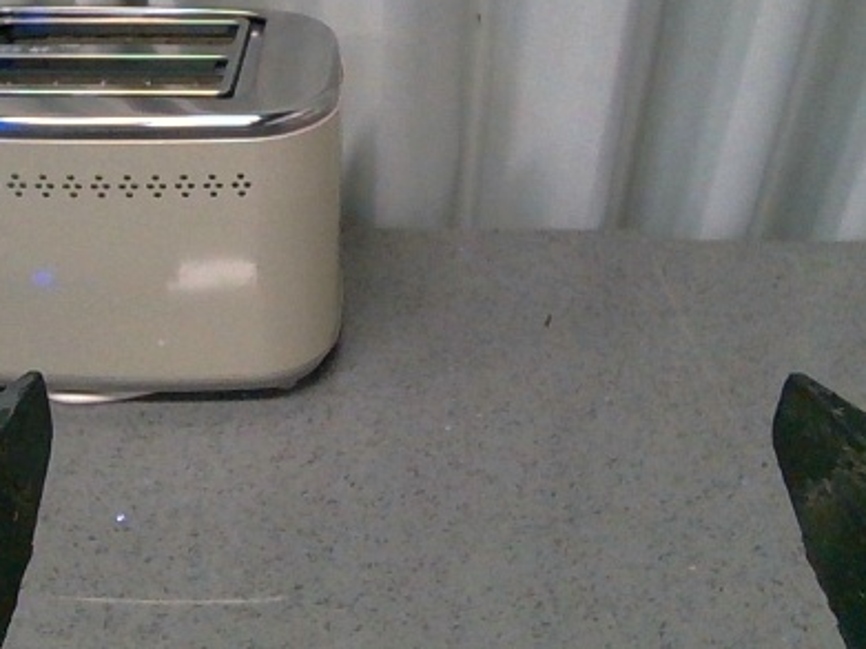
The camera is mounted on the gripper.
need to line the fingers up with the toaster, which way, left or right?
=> left
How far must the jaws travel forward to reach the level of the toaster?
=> 28.9 cm
